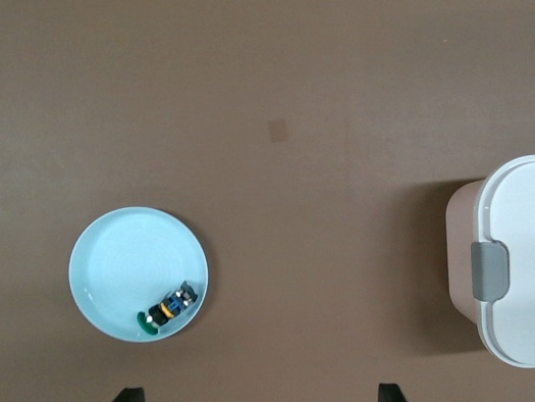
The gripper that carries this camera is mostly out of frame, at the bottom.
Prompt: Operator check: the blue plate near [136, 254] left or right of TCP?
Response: left

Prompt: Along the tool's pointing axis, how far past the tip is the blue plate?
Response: approx. 38.4 centimetres

